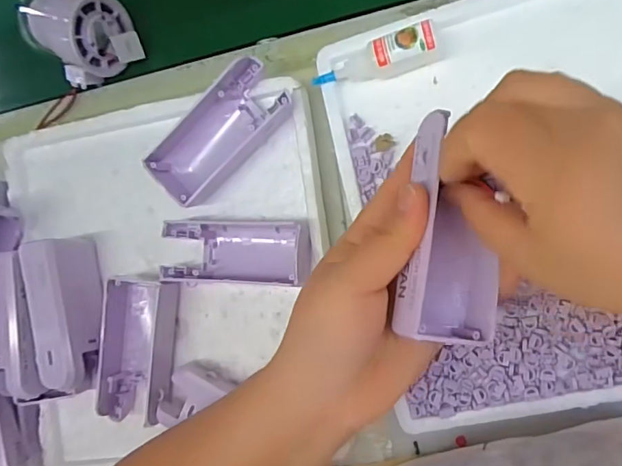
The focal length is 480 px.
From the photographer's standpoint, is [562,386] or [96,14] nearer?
[562,386]

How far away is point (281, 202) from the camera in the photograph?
1.195 feet

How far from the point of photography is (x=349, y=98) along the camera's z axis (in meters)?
0.344

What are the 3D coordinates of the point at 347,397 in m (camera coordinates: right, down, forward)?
(0.018, 0.076, 0.216)

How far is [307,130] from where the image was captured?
1.154 ft

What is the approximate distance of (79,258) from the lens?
1.301 ft

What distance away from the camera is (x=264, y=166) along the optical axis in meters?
0.368

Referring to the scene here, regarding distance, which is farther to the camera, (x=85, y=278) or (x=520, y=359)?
(x=85, y=278)

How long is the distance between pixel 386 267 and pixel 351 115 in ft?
0.547

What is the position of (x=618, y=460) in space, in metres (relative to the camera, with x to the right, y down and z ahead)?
(0.142, 0.105, 0.194)

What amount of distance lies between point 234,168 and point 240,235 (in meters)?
0.050

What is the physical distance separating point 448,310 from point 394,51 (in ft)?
0.578

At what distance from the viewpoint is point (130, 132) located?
0.405 m

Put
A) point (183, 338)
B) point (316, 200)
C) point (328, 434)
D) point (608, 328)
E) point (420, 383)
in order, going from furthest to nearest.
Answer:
point (183, 338), point (316, 200), point (420, 383), point (608, 328), point (328, 434)

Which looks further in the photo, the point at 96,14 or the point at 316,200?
the point at 96,14

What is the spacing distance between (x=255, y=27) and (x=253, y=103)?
15.0 cm

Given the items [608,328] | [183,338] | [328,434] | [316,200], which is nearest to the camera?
[328,434]

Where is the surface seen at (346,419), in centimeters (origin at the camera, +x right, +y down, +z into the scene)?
(1.7, 8.7, 21.9)

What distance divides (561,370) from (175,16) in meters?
0.415

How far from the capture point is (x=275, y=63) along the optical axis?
392 mm

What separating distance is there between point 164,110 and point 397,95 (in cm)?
18.3

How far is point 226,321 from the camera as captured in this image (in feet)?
1.219

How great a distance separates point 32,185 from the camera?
0.437 meters
